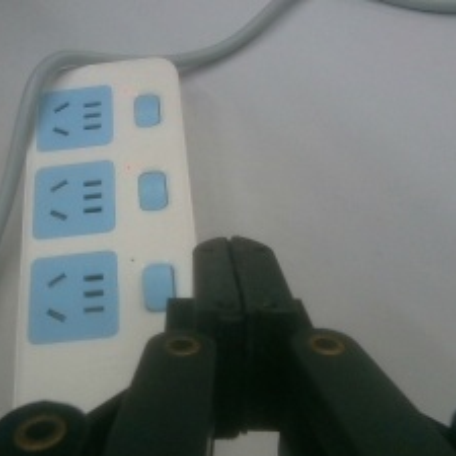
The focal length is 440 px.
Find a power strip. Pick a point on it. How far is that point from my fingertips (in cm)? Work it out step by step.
Where the fingertips would meet: pixel (224, 268), depth ≈ 11.2 cm
Power strip: pixel (108, 209), depth ≈ 18.1 cm
Forward = object depth − fingertip depth = 18.1 − 11.2 = 6.9 cm
Right of the fingertips ≈ -4.2 cm
Down from the fingertips ≈ -2.0 cm
Straight-line distance = √(forward² + right² + down²) = √(6.9² + (-4.2)² + (-2.0)²) = 8.3 cm
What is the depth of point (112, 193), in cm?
18.4
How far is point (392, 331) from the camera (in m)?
0.186
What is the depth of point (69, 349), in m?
0.160
